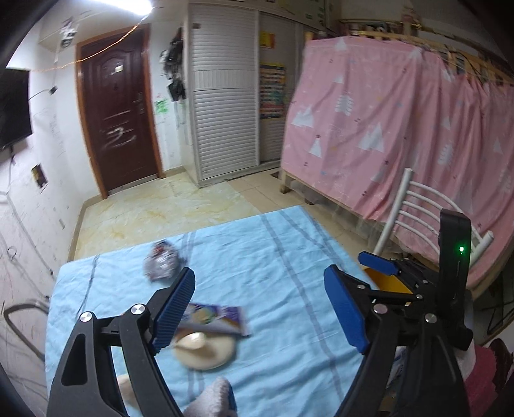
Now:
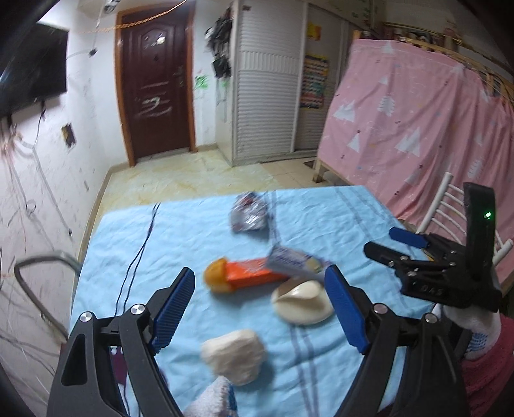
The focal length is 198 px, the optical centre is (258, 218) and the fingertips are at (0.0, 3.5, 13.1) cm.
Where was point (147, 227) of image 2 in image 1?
[89, 278]
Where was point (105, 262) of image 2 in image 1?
[62, 310]
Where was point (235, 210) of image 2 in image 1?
[148, 261]
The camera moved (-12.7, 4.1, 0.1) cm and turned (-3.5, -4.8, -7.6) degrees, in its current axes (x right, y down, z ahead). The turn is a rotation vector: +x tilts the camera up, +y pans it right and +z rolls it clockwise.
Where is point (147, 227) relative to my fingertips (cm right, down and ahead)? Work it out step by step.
In image 1: (89, 278)
Lens distortion: too large to triangulate
Depth ≈ 29.1 cm
Right of the camera ≈ -18.3 cm
Down from the camera ≈ 1.4 cm
Offset = (right, down, depth) − fingertips = (-18.3, 1.4, 29.1) − (0.0, 3.5, 13.1) = (-18.3, -2.1, 16.0) cm
Between the fingers? no
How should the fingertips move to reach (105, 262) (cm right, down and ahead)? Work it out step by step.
In image 1: (62, 310)
Lens distortion: too large to triangulate
Depth ≈ 22.7 cm
Right of the camera ≈ -23.0 cm
Down from the camera ≈ 6.6 cm
Offset = (right, down, depth) − fingertips = (-23.0, 6.6, 22.7) − (0.0, 3.5, 13.1) = (-23.0, 3.1, 9.6) cm
Between the fingers? no
